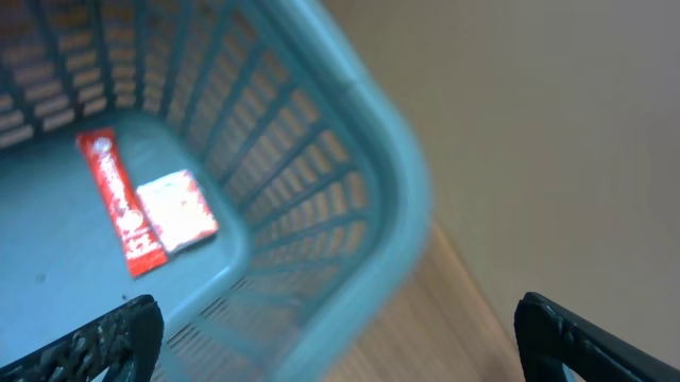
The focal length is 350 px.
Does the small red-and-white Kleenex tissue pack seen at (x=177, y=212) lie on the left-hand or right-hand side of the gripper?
left

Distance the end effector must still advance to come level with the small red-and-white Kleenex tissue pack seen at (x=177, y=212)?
23.9 cm

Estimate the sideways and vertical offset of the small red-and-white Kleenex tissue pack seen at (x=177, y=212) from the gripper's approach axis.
16.9 cm to the left and 10.4 cm down

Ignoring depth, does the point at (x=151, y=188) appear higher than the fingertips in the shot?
yes

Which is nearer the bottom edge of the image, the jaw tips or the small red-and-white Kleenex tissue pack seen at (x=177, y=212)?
the jaw tips

